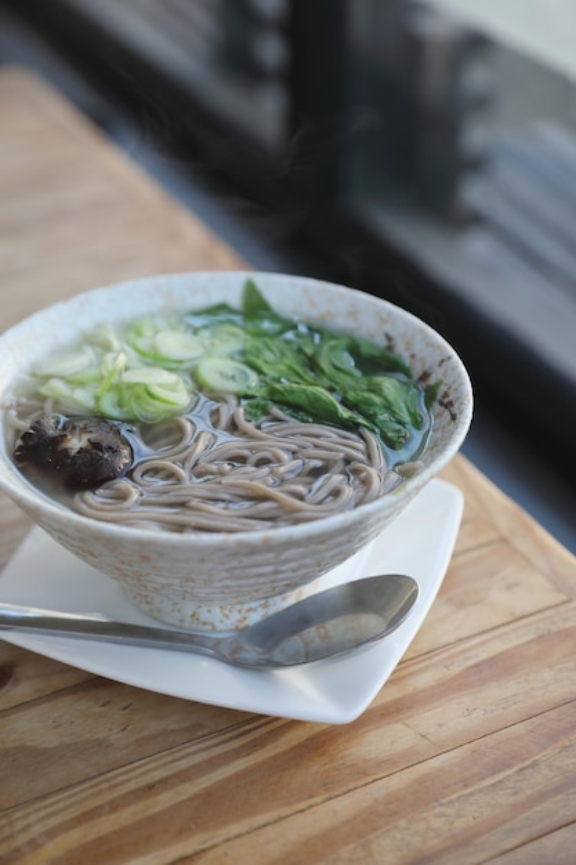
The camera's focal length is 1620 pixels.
The shiitake mushroom at x=76, y=449 — how long is it?
0.042 m or so.

Please give distance of the soup at x=220, y=422 from the shiitake mushroom at x=76, y=449.
About 0.060 m apart.

Looking at this picture, how long is the soup at x=220, y=422?
It comes to about 0.156 m.

